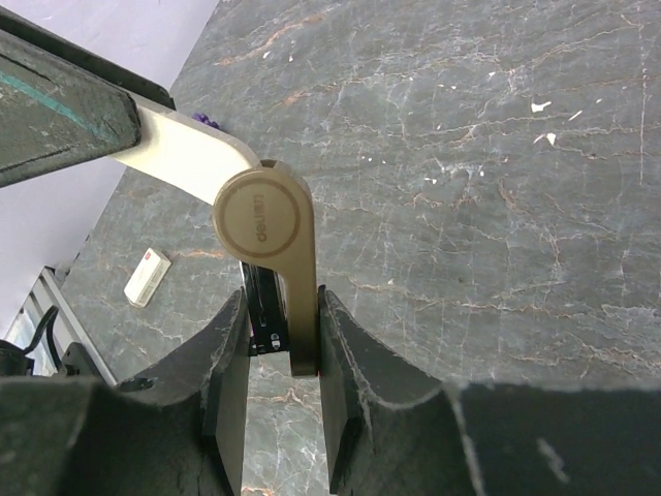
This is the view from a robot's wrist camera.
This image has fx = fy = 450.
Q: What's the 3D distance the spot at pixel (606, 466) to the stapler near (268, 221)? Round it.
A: approx. 9cm
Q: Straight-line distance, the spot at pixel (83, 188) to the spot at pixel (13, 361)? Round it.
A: approx. 36cm
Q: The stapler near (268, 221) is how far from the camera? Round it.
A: approx. 11cm
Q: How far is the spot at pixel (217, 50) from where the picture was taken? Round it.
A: approx. 57cm
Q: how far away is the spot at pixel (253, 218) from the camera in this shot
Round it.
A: approx. 11cm
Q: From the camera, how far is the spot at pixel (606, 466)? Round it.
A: approx. 3cm
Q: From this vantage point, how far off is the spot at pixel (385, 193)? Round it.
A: approx. 33cm
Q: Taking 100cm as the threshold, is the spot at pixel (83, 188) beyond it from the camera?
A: no
